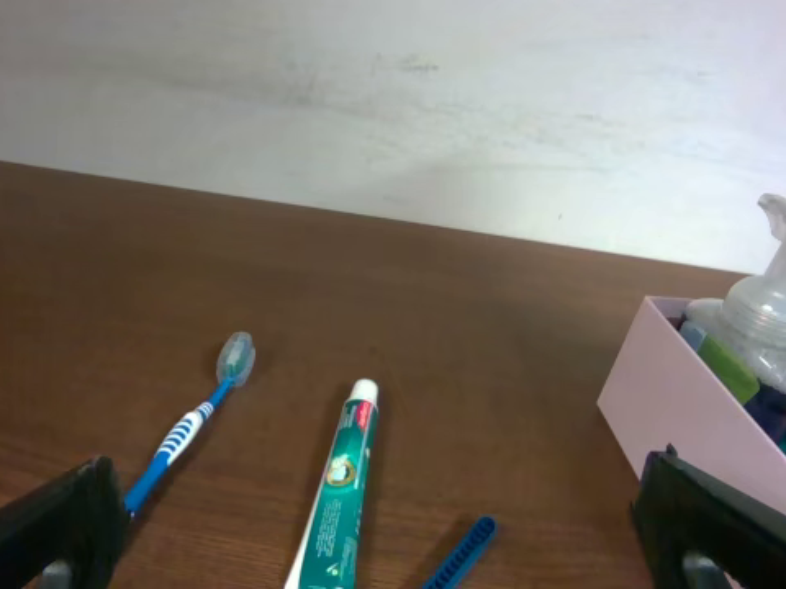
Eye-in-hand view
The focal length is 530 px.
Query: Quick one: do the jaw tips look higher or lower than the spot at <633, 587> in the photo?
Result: Higher
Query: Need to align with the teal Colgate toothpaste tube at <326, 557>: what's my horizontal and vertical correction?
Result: Left: 26 mm, then down: 144 mm
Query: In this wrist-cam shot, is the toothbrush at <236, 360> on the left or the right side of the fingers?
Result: Left
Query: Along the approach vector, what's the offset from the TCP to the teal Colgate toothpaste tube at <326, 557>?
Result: Roughly 96 mm
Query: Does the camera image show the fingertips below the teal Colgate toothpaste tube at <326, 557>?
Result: No
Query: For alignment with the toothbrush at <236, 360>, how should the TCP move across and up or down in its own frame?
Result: Left: 97 mm, then down: 119 mm
